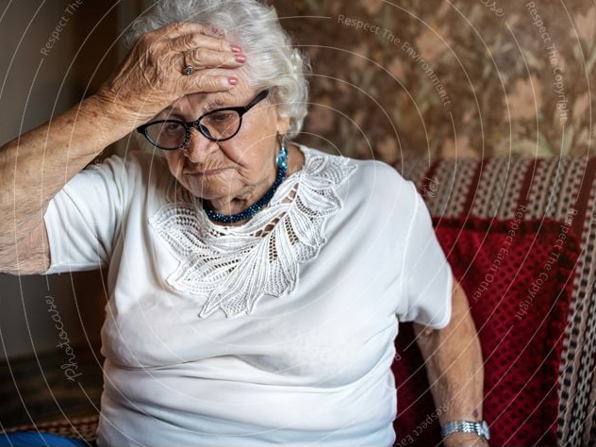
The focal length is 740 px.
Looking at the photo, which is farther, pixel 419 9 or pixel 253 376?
pixel 419 9

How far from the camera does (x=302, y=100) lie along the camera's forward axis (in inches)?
40.7

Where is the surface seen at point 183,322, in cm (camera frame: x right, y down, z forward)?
(-14, 12, 94)

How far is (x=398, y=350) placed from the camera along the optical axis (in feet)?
3.81

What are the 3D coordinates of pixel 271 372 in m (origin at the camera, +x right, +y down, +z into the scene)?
(-0.03, 0.19, 0.95)

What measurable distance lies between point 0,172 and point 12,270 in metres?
0.16

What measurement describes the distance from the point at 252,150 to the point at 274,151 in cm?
7

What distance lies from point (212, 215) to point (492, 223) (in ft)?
1.47

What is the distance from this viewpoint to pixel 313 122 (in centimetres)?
150

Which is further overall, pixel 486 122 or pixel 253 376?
pixel 486 122

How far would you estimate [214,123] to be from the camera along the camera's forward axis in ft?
2.99

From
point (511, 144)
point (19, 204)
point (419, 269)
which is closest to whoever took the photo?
point (19, 204)

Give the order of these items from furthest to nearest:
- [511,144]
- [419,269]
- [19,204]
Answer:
[511,144] > [419,269] > [19,204]

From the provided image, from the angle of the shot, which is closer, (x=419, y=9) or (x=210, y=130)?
(x=210, y=130)

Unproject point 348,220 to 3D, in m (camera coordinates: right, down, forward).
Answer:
(0.07, 0.00, 1.02)

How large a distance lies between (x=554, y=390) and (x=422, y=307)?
21 cm

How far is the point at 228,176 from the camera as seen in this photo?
3.09 ft

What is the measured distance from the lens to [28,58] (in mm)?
1181

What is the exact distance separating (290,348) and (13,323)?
61cm

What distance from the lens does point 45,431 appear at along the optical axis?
1096 mm

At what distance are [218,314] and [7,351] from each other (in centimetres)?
64

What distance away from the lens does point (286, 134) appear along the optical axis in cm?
104

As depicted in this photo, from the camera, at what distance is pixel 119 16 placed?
1.12 metres
